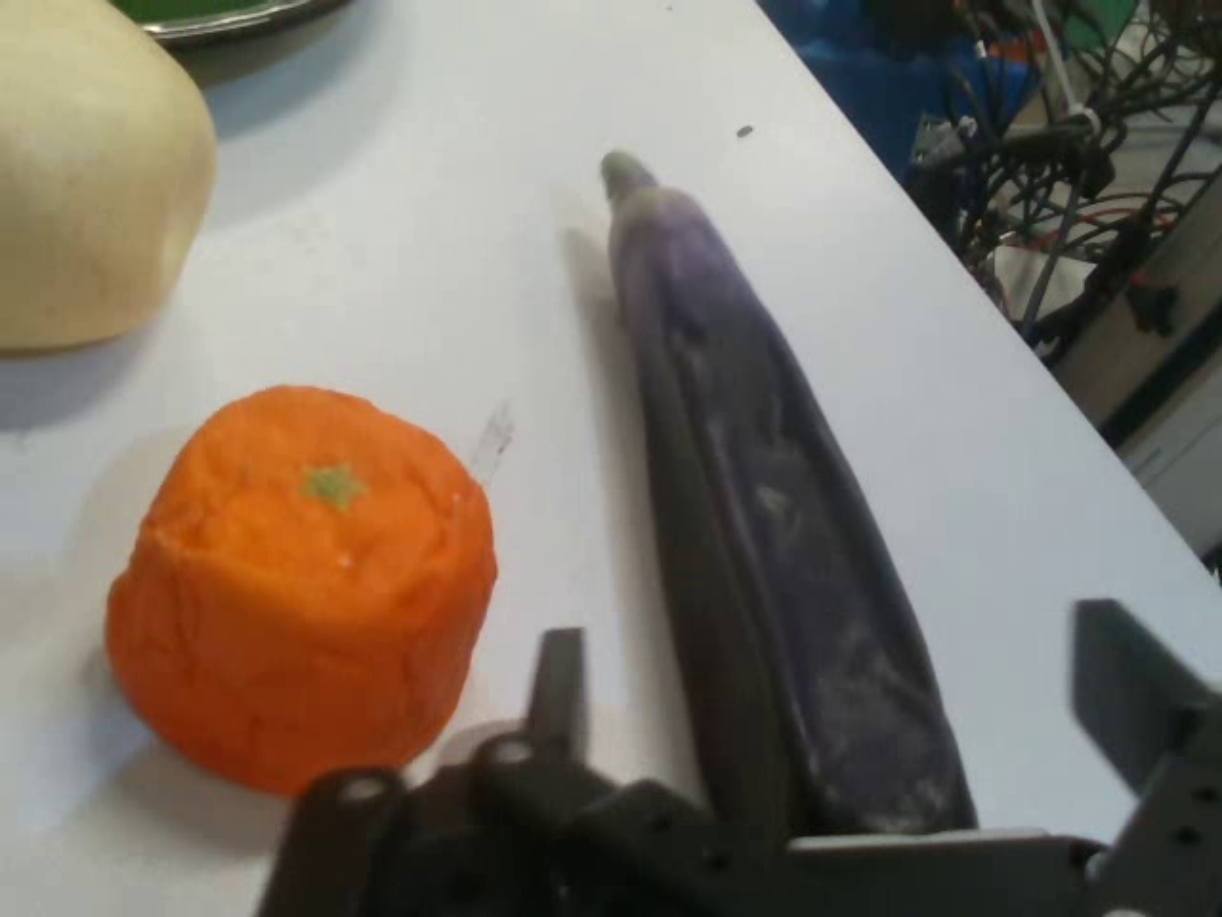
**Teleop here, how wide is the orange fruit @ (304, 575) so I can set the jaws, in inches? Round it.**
2 inches

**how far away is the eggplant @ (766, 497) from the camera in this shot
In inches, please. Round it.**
10 inches

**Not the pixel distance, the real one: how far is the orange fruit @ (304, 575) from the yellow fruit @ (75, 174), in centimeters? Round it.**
9 centimeters

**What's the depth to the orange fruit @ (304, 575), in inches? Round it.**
7 inches

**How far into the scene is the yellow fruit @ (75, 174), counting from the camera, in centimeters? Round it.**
20 centimeters

